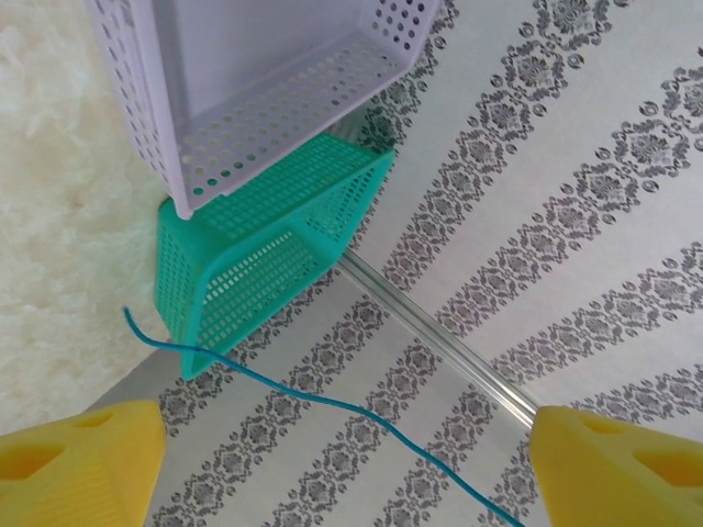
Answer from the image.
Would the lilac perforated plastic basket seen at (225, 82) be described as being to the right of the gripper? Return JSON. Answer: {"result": false}
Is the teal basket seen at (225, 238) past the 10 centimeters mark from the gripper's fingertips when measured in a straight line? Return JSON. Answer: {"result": true}
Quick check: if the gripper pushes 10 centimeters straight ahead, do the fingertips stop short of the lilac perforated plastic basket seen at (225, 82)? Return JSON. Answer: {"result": true}
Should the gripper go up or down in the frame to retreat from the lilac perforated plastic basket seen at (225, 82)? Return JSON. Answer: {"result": "down"}
